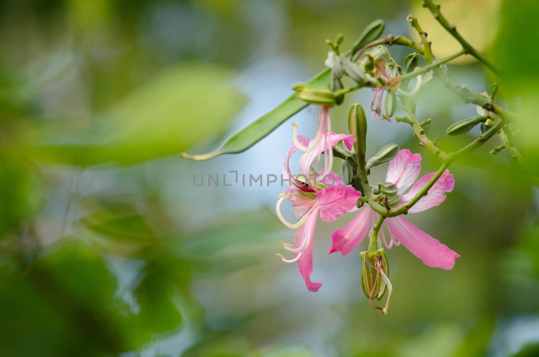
Query: Please report the distance between the lens and the pink flower near column 314, row 197. Give it in inches. Format: JSON
Result: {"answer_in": 9.7}
Query: How much distance separates the camera from the pink petal near column 308, row 252 (inches)? Format: JSON
Result: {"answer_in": 9.3}
